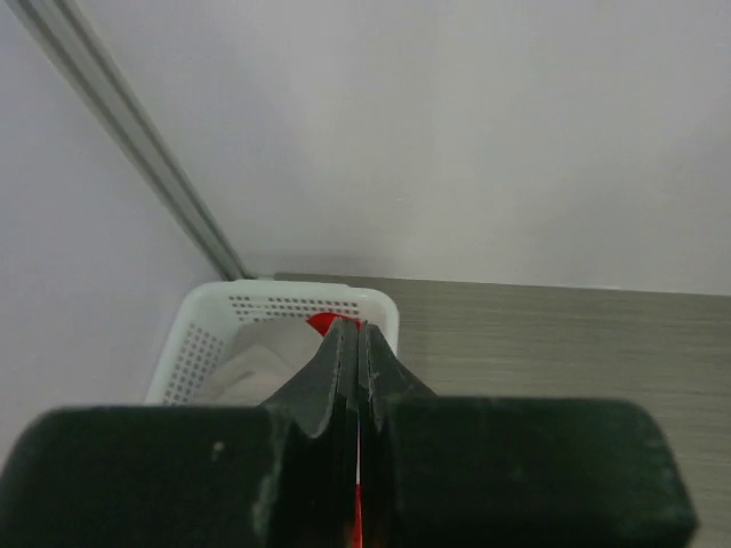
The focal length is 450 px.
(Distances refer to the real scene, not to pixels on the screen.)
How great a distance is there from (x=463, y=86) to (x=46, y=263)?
0.36m

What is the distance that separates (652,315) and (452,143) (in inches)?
14.86

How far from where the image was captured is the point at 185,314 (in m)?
0.53

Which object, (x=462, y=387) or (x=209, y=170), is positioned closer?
(x=209, y=170)

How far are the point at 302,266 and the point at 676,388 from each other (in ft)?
1.64

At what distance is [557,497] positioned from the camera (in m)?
0.03

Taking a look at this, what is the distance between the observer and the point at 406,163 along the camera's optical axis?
0.44m

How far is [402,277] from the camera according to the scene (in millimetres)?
644

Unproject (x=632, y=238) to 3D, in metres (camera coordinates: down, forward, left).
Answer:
(-0.043, 0.500, -0.299)

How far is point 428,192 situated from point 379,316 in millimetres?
150

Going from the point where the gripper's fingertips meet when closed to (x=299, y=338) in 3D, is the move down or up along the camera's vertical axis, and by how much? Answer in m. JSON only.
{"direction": "down", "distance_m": 0.051}

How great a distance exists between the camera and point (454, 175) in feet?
1.47

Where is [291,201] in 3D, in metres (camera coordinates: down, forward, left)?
(-0.086, 0.517, 0.086)

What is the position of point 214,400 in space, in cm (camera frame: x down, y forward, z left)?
(12.6, 45.6, 15.6)

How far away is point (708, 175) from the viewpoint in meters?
0.41

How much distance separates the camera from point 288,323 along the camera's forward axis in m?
0.53

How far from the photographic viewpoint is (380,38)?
13.01 inches

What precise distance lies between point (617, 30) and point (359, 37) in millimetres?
180

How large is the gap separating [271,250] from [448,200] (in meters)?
0.26

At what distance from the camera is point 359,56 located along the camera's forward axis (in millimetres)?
345

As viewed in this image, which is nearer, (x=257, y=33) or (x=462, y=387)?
(x=257, y=33)

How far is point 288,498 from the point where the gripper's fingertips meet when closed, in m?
0.11

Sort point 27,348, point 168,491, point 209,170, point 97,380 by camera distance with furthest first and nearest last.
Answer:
point 209,170
point 97,380
point 27,348
point 168,491

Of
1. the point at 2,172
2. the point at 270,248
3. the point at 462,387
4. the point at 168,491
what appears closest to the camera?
the point at 168,491

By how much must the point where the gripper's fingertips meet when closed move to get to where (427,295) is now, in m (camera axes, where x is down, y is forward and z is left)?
(0.008, 0.476, -0.088)

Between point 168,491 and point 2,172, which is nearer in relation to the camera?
point 168,491

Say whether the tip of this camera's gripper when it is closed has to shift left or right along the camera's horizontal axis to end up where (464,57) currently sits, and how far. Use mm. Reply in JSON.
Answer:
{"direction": "right", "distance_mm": 77}
